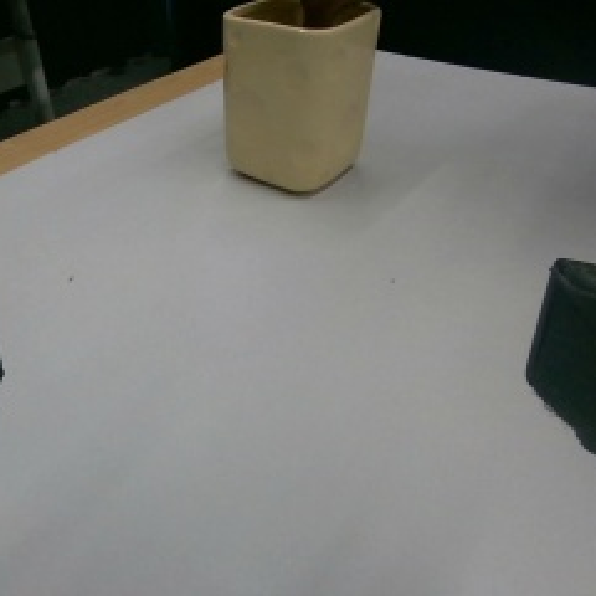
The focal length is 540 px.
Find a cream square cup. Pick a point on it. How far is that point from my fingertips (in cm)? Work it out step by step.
Where the fingertips would meet: pixel (250, 274), depth ≈ 10.8 cm
Cream square cup: pixel (296, 68), depth ≈ 32.3 cm
Forward = object depth - fingertip depth = 32.3 - 10.8 = 21.5 cm
Right of the fingertips ≈ 3.8 cm
Down from the fingertips ≈ -13.4 cm
Total distance = √(forward² + right² + down²) = √(21.5² + 3.8² + (-13.4)²) = 25.6 cm
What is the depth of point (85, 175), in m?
0.413
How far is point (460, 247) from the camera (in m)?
0.333
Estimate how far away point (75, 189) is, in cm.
39.5
